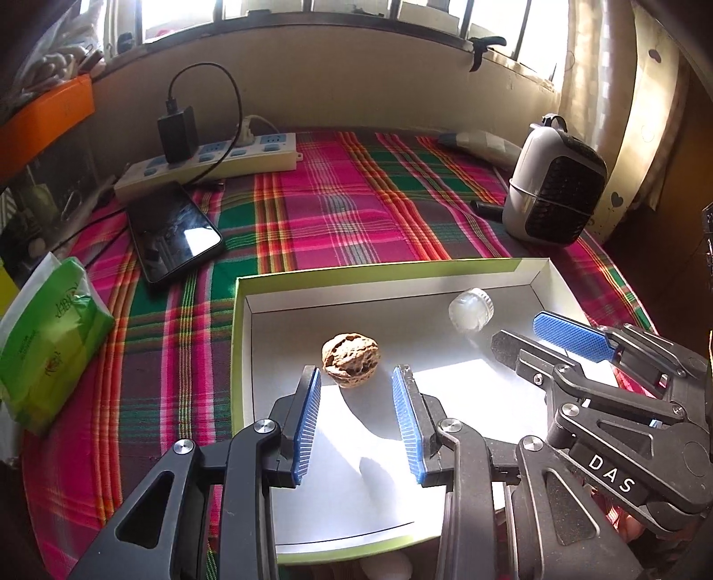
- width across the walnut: 30 mm.
